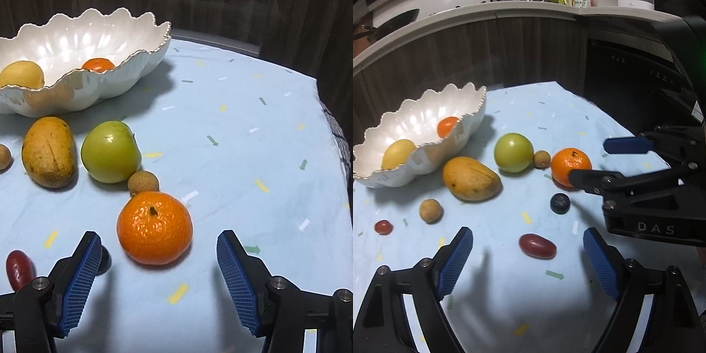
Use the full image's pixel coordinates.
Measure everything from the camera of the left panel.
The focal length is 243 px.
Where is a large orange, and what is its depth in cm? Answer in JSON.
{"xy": [154, 227], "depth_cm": 13.2}
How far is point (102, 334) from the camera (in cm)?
11.8
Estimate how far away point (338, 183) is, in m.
0.184
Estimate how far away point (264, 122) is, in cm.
24.9
